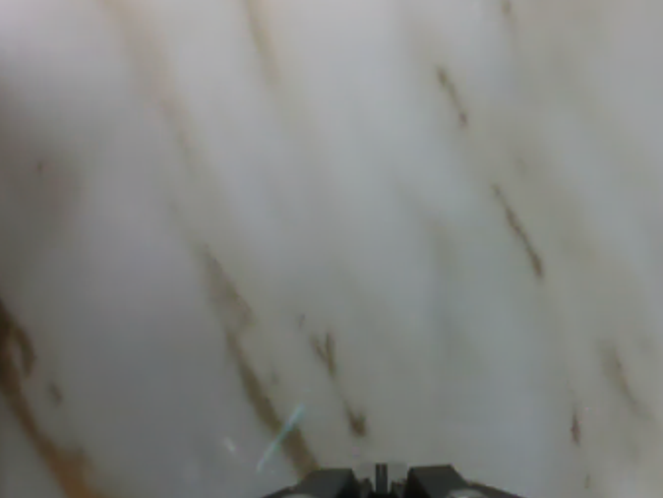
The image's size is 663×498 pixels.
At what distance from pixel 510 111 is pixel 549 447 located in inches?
4.71

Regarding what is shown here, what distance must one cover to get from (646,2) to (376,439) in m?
0.182

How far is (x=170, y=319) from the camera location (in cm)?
32.5

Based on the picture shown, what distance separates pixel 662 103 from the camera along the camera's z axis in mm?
306

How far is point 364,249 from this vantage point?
0.317 meters

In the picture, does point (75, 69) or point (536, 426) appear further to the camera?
point (75, 69)

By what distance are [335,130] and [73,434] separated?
0.143m

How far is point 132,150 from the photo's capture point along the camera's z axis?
1.076ft

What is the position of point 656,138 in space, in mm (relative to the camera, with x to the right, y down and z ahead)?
(115, -39, 306)

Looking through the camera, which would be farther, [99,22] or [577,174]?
[99,22]

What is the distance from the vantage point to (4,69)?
0.334 m

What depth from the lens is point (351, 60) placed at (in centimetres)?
32.0

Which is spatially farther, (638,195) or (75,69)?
(75,69)

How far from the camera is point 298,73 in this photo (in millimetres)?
322

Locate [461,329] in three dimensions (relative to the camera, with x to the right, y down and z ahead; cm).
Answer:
(4.6, 2.9, 31.2)

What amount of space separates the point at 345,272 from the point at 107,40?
0.121 metres

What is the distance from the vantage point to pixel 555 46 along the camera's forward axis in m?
0.311

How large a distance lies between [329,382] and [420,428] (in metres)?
0.036

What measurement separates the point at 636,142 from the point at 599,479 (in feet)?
0.389

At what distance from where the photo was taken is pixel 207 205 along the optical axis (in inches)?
12.77

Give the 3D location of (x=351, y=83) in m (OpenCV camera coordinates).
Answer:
(0.007, -0.060, 0.319)
